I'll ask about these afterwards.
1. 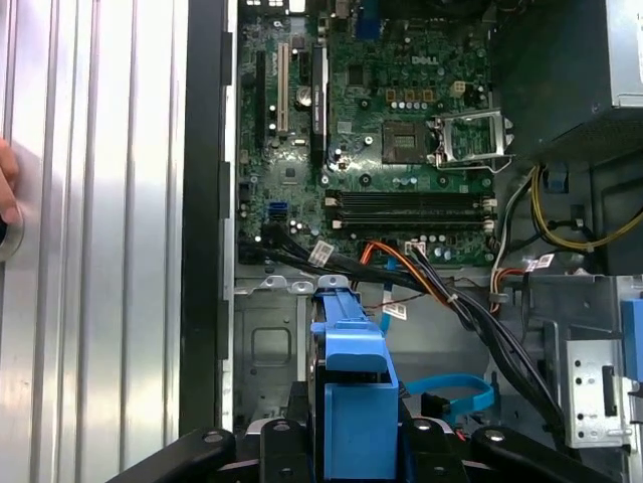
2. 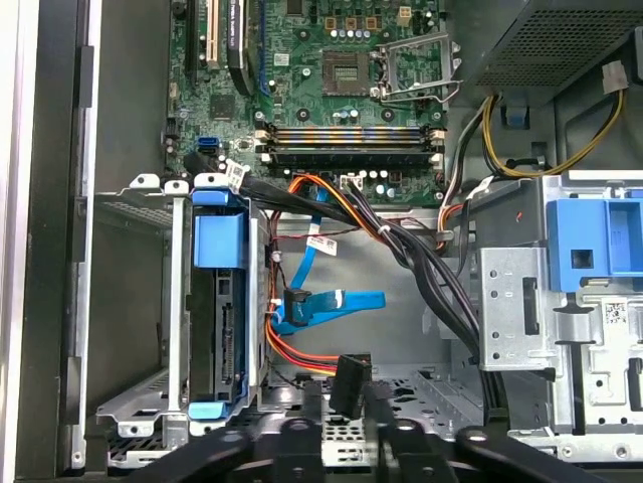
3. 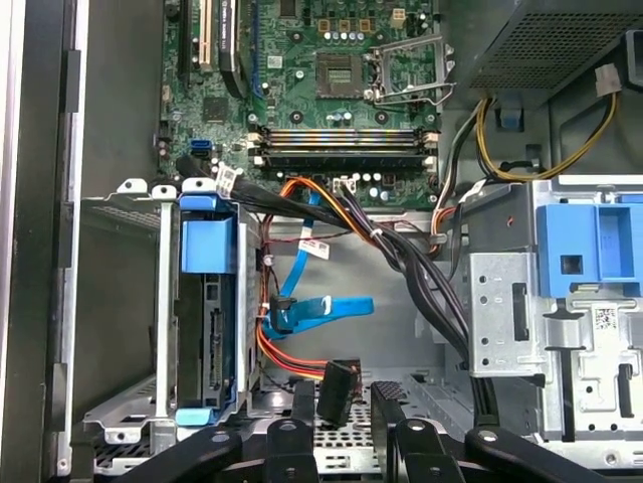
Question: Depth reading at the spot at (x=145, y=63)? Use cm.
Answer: ~31.4 cm

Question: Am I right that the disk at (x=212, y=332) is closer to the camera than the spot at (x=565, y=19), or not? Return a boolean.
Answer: true

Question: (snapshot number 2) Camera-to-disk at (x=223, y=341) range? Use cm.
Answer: ~20.4 cm

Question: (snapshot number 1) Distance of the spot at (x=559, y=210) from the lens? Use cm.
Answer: ~39.6 cm

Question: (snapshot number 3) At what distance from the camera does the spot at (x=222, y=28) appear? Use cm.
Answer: ~28.4 cm

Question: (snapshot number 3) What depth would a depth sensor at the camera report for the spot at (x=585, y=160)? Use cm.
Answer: ~30.0 cm

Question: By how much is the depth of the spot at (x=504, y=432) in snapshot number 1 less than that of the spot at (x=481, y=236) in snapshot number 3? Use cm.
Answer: 15.5 cm

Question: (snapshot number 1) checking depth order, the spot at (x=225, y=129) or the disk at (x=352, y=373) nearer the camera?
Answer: the disk at (x=352, y=373)

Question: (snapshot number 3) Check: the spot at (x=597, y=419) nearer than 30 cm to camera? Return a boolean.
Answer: true

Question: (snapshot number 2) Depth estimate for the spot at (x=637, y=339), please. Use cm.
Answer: ~19.7 cm

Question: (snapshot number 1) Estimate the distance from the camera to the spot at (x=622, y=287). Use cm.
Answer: ~23.4 cm

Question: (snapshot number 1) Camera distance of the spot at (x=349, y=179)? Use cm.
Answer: ~37.9 cm

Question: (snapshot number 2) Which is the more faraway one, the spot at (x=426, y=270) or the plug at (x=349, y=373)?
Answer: the spot at (x=426, y=270)

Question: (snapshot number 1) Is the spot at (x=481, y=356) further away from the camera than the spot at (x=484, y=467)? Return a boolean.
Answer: true

